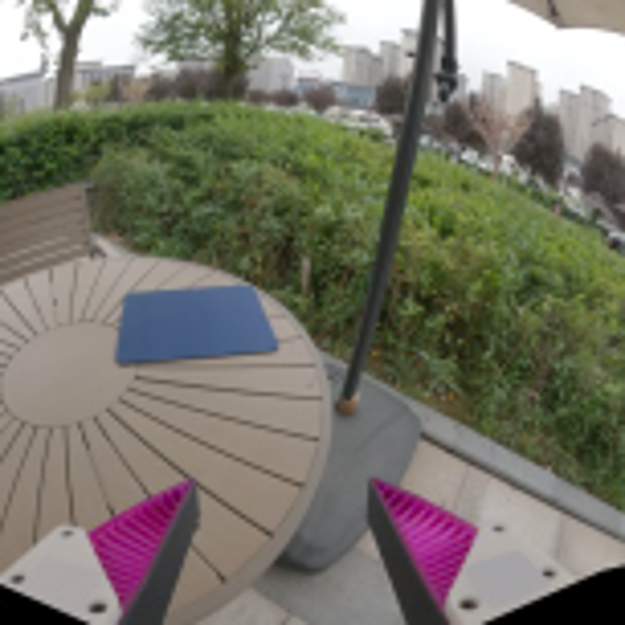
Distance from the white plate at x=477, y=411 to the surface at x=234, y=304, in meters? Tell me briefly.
I can't see the white plate here.
Estimate the distance between the camera and the surface at x=418, y=361. Give it in meters. Tell me briefly.
The depth is 1.58 m.
Where in the image do you see a round counter, and how far from the camera (in meters)?
x=75, y=447, 0.33 m
how far away is the surface at x=545, y=349 from the camera in this shot
Give it in meters. Tell me briefly.
Close to 1.37 m.
